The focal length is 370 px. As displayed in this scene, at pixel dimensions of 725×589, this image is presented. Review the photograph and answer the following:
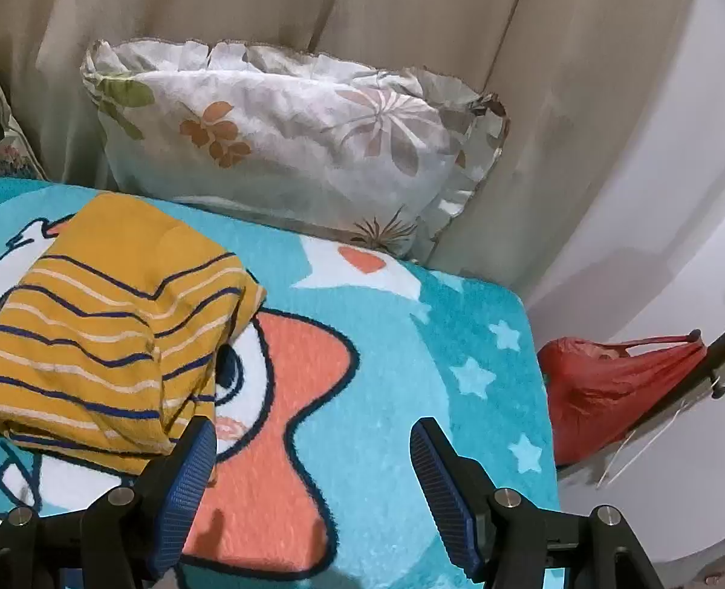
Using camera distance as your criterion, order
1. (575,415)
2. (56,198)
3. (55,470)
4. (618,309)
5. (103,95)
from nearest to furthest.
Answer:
1. (55,470)
2. (103,95)
3. (56,198)
4. (575,415)
5. (618,309)

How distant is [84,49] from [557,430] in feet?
2.988

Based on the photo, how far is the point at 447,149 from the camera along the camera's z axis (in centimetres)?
37.9

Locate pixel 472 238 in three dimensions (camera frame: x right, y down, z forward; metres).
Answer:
(0.150, -0.077, 0.490)

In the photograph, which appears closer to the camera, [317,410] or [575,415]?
[317,410]

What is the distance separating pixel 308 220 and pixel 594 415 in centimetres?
56.3

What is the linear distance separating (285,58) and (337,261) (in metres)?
0.242

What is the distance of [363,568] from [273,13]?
0.518m

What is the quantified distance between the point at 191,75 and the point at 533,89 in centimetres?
36.1

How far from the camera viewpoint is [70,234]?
26.9cm

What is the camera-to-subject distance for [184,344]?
0.795 ft

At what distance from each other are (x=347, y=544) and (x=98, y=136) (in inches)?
21.72

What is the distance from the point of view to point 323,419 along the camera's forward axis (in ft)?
1.014

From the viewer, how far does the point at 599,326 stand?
0.798 meters

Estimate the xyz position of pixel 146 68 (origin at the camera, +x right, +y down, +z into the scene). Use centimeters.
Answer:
(-21.4, -24.6, 29.0)

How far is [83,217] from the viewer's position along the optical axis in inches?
11.71

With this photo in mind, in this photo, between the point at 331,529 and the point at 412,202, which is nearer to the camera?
the point at 331,529

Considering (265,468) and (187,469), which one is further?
(265,468)

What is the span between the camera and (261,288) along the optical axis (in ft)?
1.171

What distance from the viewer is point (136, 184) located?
1.304 ft

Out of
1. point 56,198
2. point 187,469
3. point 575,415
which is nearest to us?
point 187,469

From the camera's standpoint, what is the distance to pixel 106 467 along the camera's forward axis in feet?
0.682

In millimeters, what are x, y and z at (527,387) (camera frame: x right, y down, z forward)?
(215, 114, 436)
